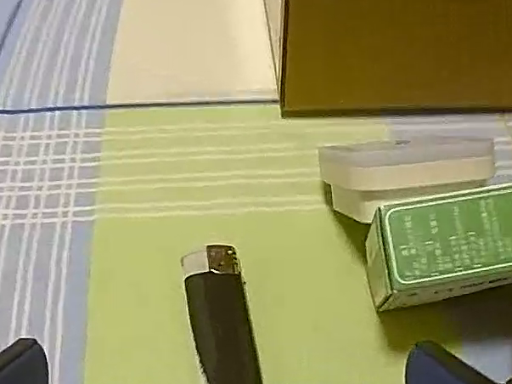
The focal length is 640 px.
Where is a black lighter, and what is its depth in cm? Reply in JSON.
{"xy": [225, 343], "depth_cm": 22.7}
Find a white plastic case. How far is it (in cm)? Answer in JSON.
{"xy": [400, 171], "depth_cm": 22.1}
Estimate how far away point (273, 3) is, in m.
0.31
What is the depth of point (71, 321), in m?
0.24
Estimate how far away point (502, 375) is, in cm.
22.2
